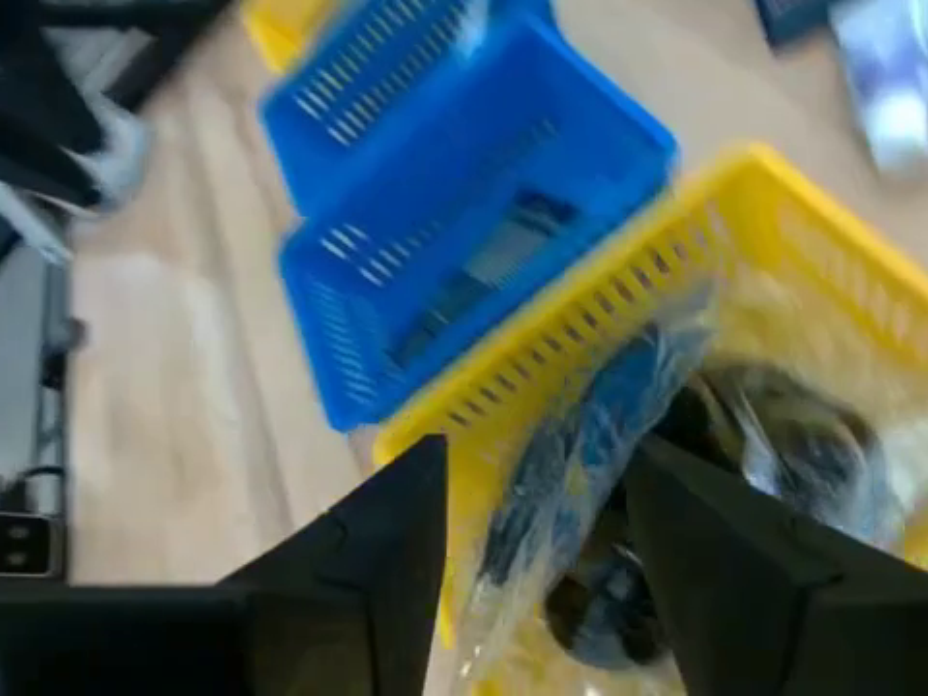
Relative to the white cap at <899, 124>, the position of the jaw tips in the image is lower.
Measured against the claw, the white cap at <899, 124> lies right.
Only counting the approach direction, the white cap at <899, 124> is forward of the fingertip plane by 4.3 in.
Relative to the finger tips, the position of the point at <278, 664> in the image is lower.
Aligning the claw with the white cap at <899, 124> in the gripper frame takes 4.8 in to the right and 2.1 in up.
